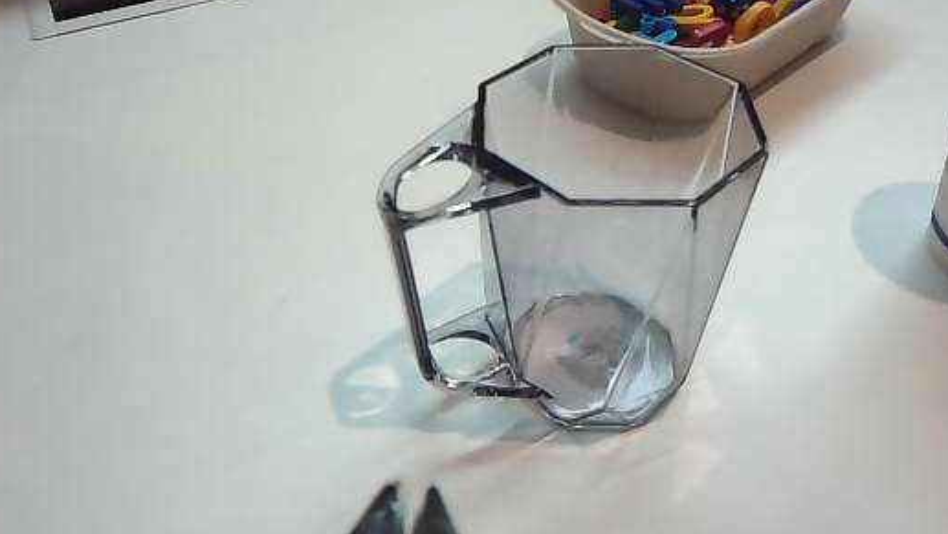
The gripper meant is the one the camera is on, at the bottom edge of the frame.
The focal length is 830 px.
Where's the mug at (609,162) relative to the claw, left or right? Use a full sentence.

To reach the mug at (609,162), the hand has to go right.

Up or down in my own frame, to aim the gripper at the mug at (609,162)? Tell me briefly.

Go down.

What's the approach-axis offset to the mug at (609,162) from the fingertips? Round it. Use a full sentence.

The approach depth from the fingertips to the mug at (609,162) is about 7 inches.

